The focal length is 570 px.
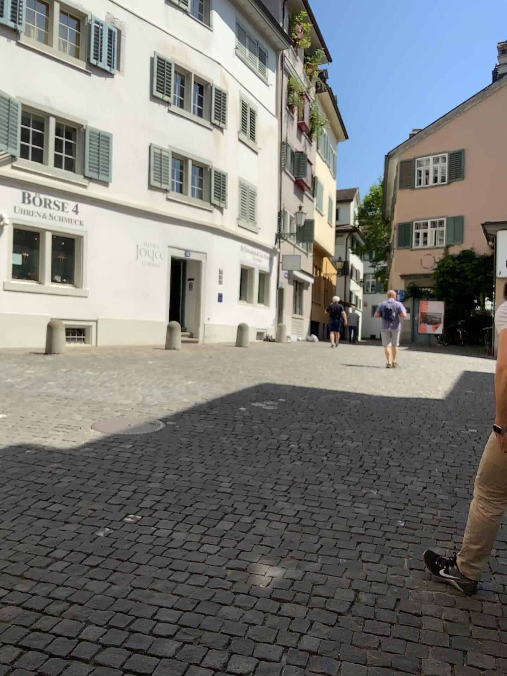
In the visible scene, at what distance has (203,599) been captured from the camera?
2.62 meters

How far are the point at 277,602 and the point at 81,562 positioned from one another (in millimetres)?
1048

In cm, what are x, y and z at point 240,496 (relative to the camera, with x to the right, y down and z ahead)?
(-10, 112, 395)

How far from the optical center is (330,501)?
3.89 metres

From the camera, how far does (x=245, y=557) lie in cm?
304

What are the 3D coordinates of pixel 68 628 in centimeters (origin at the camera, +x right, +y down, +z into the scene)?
(-78, 122, 237)

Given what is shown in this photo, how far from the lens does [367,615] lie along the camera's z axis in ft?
8.27

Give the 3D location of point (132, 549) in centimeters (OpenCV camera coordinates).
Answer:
(-67, 116, 309)

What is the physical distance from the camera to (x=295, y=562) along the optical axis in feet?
9.83

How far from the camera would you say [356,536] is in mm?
3336

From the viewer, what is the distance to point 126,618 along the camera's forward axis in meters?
2.46

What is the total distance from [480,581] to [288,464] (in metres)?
2.14

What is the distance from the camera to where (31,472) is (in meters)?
4.35

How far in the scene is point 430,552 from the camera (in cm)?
302
